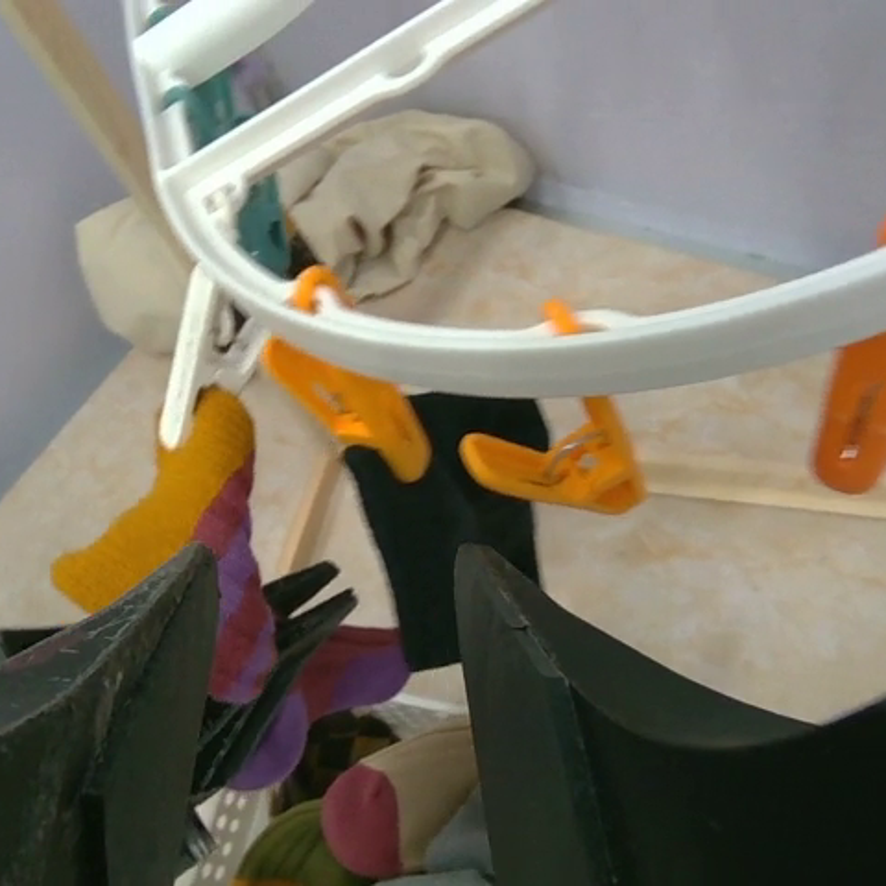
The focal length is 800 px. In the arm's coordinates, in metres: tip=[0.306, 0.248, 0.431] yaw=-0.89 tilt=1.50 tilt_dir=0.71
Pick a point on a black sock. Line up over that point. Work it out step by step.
Black sock: pixel (432, 515)
Spot straight below the gripper: (572, 873)
Offset right in the picture ≈ 0.006 m (as if seen from straight overhead; perspective puts the point's pixel left of the landing spot)
Offset up in the picture ≈ 0.042 m
Picture right, in the arm's axes = (cos(yaw), sin(yaw)) = (cos(-0.89), sin(-0.89)) = (0.629, -0.777)
Picture up, in the arm's axes = (-sin(yaw), cos(yaw)) = (0.777, 0.629)
Move = offset right × picture right + offset up × picture up = 0.006 × (0.629, -0.777) + 0.042 × (0.777, 0.629) = (0.036, 0.022) m
Target = tip + move = (0.306, 0.248) + (0.036, 0.022) = (0.342, 0.270) m
Distance to move = √(0.036² + 0.022²) = 0.042 m
Lined up to begin with (within 0.02 m)? 0.042 ≥ 0.02, so no
